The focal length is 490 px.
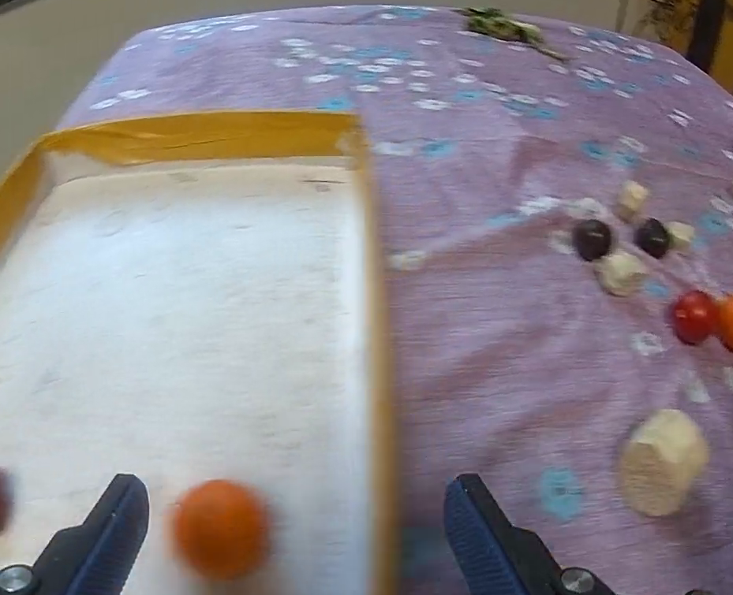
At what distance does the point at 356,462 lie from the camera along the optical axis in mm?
184

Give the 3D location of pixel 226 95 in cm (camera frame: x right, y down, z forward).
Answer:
(-12.2, -18.9, 40.8)

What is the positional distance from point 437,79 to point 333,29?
0.190 m

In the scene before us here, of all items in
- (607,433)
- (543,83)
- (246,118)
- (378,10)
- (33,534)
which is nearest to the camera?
(33,534)

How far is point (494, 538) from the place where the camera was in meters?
0.085

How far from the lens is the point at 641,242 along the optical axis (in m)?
0.276

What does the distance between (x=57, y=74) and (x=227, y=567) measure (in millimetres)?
1472

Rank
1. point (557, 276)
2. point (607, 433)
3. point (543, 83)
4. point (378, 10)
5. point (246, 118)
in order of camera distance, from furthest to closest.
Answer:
1. point (378, 10)
2. point (543, 83)
3. point (246, 118)
4. point (557, 276)
5. point (607, 433)

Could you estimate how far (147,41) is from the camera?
1.789 ft

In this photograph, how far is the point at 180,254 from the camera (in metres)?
0.256

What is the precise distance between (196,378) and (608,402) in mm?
192

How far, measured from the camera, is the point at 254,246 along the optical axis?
26.4 cm

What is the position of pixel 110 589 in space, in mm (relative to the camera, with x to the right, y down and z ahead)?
(-49, 57, 72)

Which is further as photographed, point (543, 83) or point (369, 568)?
point (543, 83)

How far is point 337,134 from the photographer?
11.94 inches

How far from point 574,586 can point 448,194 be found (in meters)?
0.263

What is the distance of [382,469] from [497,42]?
578 mm

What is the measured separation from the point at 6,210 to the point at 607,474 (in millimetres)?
364

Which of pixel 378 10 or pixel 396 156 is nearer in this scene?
pixel 396 156

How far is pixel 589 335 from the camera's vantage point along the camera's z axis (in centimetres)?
23.4

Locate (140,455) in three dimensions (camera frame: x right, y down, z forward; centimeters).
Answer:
(-9.2, 6.4, 17.6)

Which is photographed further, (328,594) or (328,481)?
(328,481)

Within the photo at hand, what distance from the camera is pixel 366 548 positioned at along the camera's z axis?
0.160 metres
